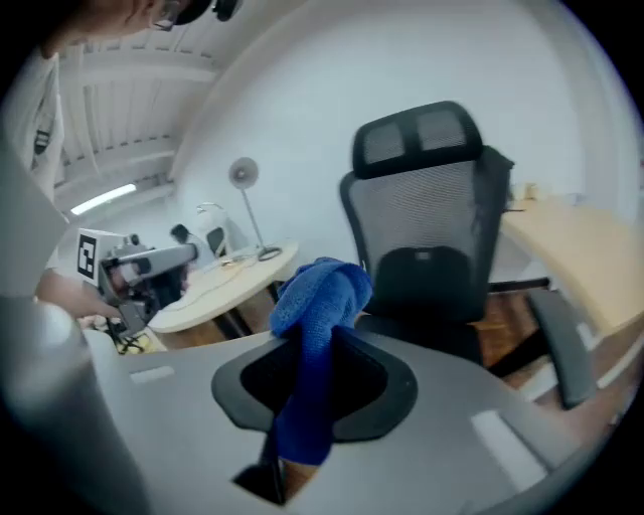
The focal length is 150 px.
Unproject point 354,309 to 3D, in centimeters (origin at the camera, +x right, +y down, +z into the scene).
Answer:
(2.4, 4.1, 11.0)

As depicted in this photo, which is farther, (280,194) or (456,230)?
(280,194)

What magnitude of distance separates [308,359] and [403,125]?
0.47 metres

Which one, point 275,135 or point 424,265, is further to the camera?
point 275,135

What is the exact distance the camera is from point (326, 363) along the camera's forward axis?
0.09 meters

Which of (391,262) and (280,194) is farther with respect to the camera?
(280,194)

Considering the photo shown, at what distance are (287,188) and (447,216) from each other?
41.82 inches

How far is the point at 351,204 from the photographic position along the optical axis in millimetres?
447

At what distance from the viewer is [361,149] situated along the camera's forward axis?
34.6 centimetres

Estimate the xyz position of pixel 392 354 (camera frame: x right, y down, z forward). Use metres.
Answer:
(0.033, 0.047, 0.061)

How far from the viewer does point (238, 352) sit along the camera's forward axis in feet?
0.20

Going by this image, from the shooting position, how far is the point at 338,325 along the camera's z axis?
98 millimetres

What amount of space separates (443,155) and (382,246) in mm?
288

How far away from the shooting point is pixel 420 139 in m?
0.27

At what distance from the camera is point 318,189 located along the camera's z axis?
100.9 cm

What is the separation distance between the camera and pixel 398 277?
0.42m

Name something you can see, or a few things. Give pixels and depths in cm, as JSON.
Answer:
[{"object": "cloth", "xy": [317, 303], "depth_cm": 9.5}, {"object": "chair", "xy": [433, 242], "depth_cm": 34.6}]

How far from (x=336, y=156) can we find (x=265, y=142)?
2.027 ft
